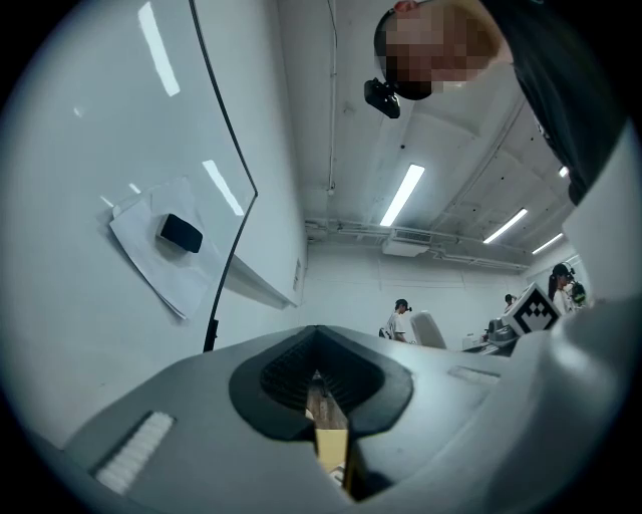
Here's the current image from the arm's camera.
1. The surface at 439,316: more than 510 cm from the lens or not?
No
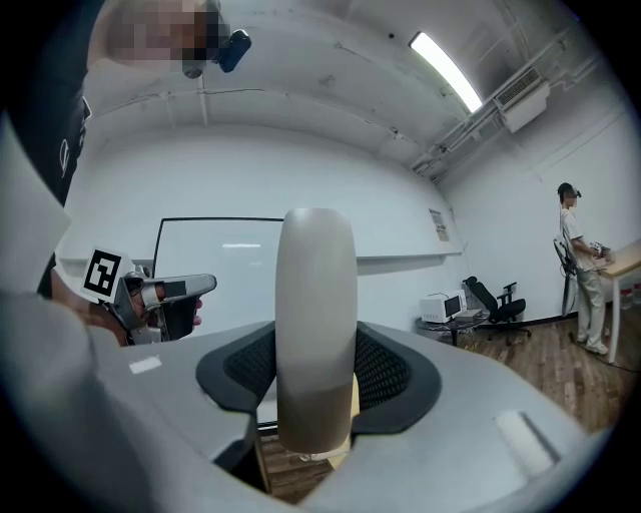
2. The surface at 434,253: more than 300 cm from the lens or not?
No
